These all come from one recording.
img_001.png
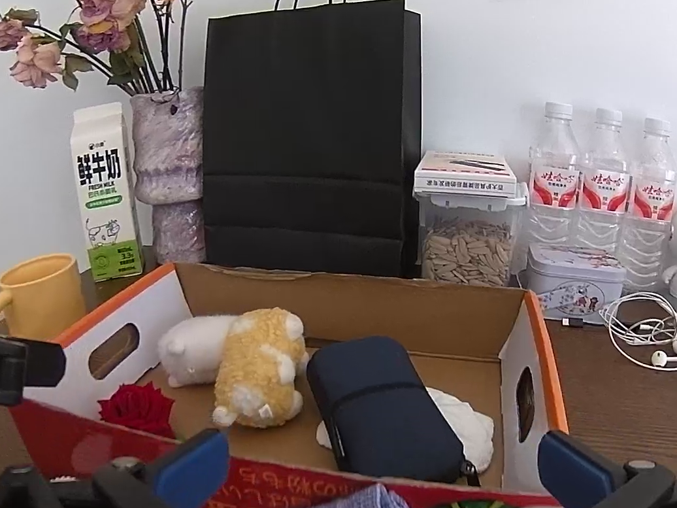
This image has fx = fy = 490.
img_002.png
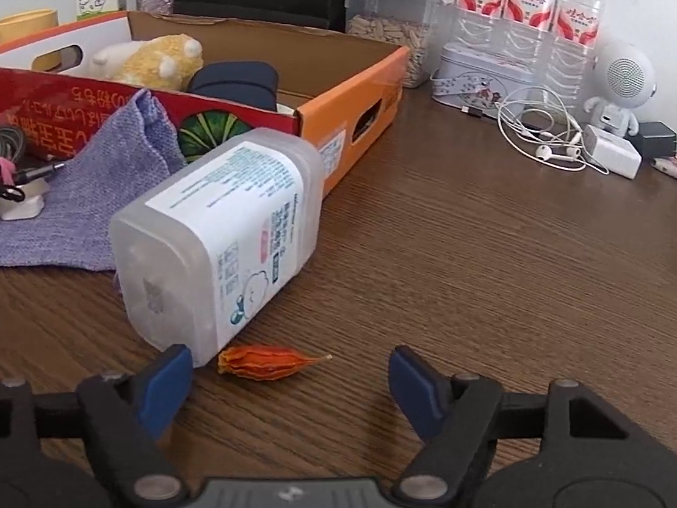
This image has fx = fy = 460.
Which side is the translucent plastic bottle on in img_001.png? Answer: right
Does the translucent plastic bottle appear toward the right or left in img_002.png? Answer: left
